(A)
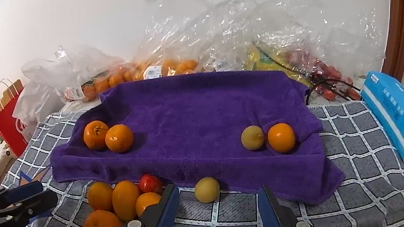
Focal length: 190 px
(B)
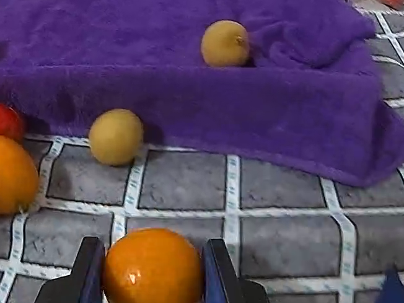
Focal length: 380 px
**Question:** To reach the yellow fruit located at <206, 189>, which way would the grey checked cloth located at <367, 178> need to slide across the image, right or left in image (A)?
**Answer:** left

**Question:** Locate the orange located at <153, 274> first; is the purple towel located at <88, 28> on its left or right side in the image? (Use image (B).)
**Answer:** left

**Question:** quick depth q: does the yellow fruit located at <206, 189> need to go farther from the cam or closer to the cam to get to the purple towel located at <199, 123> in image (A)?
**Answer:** farther

